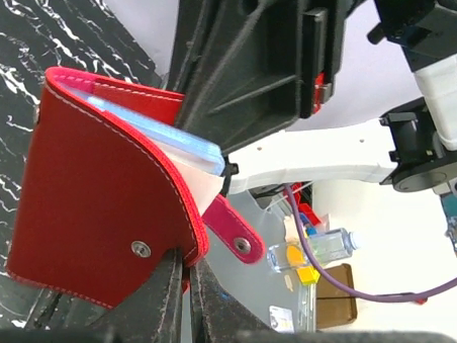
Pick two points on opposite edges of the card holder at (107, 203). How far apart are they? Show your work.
Actual span ≈ 9.1 cm
Edge pixels: (95, 303), (143, 86)
Apparent span = sqrt((143 - 95)^2 + (303 - 86)^2) = 222 px
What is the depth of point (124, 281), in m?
0.158
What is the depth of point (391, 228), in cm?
259.0
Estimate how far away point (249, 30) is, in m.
0.158
